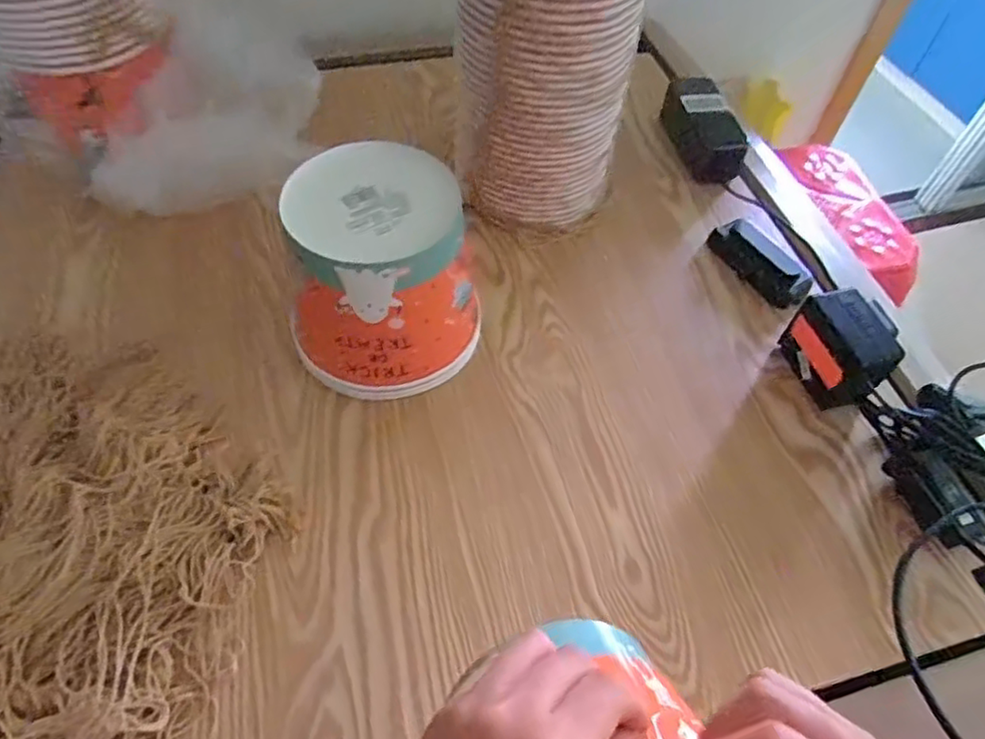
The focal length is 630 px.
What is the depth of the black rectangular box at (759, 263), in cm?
64.2
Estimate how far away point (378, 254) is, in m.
0.45
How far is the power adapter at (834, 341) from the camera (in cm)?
54.6
